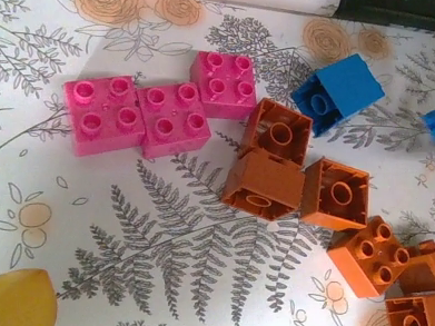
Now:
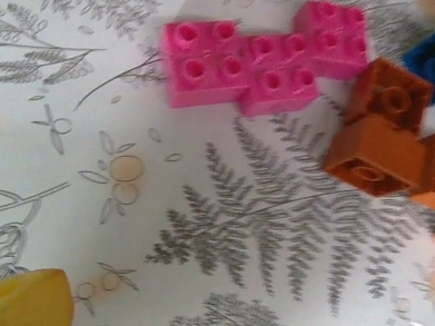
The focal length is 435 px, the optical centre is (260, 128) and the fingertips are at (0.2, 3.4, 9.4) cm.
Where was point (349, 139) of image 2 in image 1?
[238, 172]
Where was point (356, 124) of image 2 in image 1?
[244, 158]
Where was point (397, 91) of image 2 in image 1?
[281, 126]
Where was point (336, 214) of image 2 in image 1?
[235, 239]
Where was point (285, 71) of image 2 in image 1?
[178, 117]
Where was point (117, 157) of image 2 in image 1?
[25, 205]
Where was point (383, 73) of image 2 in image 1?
[268, 112]
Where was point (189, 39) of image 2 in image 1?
[87, 95]
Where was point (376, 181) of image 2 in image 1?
[268, 207]
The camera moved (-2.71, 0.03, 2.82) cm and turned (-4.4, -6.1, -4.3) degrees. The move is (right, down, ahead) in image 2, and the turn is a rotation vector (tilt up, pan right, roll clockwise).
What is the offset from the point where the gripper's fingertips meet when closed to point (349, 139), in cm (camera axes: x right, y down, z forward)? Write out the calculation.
In image 1: (238, 172)
Lens distortion: small
Corrected for the turn = (238, 172) rotated by (4.4, 6.1, 4.3) degrees = (282, 138)
Shift in x = 282 - 349 = -67 px
Pixels from centre = 282 - 260 = 22 px
Depth = (focal length * move right - pixels from centre * move ahead) / shift = (435 * (-2.71) - 22 * 2.82) / (-67) = (-1178.85 - 62.04) / (-67) = -1240.89 / (-67) = 18.5 cm
Right of the camera = (x - centre x) * depth / focal length = (349 - 260) * 18.5 / 435 = 3.8 cm
Down from the camera = (y - centre y) * depth / focal length = (139 - 128) * 18.5 / 435 = 0.5 cm
From the fingertips = (right, down, depth) - fingertips = (3.8, 0.5, 18.5) - (0.2, 3.4, 9.4) = (3.6, -2.9, 9.1) cm
Is that point where the fingertips would close? no
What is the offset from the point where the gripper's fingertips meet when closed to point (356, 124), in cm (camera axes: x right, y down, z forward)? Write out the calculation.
In image 1: (244, 158)
Lens distortion: small
Corrected for the turn = (244, 158) rotated by (4.4, 6.1, 4.3) degrees = (289, 125)
Shift in x = 289 - 356 = -67 px
Pixels from centre = 289 - 260 = 29 px
Depth = (focal length * move right - pixels from centre * move ahead) / shift = (435 * (-2.71) - 29 * 2.82) / (-67) = (-1178.85 - 81.78) / (-67) = -1260.63 / (-67) = 18.8 cm
Right of the camera = (x - centre x) * depth / focal length = (356 - 260) * 18.8 / 435 = 4.1 cm
Down from the camera = (y - centre y) * depth / focal length = (124 - 128) * 18.8 / 435 = -0.2 cm
From the fingertips = (right, down, depth) - fingertips = (4.1, -0.2, 18.8) - (0.2, 3.4, 9.4) = (3.9, -3.6, 9.4) cm
Is that point where the fingertips would close? no
